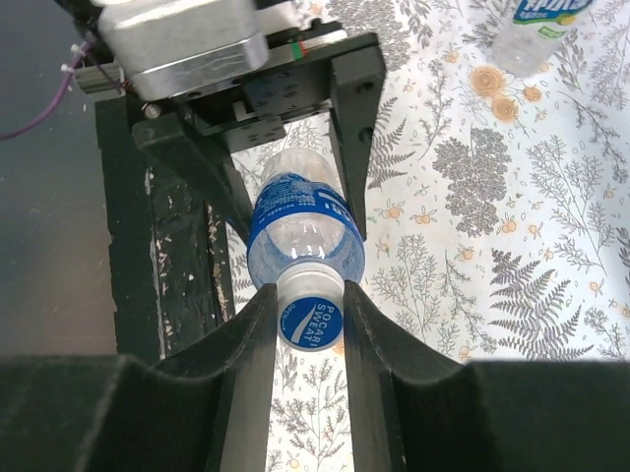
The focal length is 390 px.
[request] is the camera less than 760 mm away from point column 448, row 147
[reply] Yes.
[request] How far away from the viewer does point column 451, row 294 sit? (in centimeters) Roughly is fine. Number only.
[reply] 43
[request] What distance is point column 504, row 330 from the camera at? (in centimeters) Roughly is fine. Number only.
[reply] 42
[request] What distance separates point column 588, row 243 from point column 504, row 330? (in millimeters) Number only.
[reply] 138
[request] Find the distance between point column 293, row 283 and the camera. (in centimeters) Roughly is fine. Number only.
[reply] 15
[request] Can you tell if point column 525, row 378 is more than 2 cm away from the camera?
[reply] Yes.
